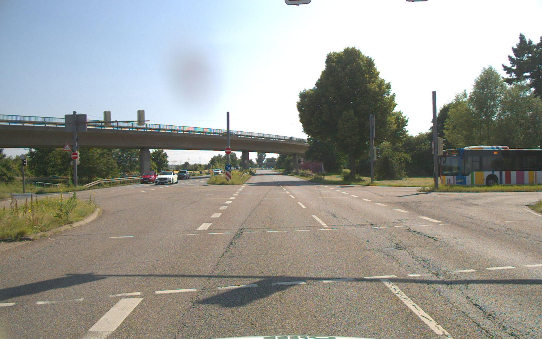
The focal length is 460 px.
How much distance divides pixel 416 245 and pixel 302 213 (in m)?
6.71

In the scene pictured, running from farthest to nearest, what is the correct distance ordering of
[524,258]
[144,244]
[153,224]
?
[153,224] > [144,244] > [524,258]

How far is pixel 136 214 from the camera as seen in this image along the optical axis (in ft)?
50.0

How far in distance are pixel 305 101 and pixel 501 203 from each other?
112 feet

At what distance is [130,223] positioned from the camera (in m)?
12.5

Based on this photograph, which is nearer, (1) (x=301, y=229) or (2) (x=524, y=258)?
(2) (x=524, y=258)

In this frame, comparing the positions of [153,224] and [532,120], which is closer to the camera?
[153,224]

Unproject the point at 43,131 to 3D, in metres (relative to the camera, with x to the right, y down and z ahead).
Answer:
(-27.09, -3.92, 53.20)

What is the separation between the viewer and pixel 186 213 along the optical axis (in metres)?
15.7

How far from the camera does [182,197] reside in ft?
81.9

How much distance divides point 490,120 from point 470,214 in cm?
3369

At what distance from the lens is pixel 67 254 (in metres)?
8.10

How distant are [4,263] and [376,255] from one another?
20.5 feet

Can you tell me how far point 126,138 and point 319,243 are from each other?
62144mm

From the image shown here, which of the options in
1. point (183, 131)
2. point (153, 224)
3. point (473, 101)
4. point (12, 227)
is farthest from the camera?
point (183, 131)

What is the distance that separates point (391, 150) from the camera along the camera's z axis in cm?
6391

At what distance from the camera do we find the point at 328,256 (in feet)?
25.9

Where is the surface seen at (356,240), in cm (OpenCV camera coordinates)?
(176, 151, 983)

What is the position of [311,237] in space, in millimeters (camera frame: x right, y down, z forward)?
(809, 1514, 10248)

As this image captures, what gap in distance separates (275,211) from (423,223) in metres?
5.44

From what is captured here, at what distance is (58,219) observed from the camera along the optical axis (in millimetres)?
11916

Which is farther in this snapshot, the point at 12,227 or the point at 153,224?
the point at 153,224

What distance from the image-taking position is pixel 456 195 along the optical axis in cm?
2462
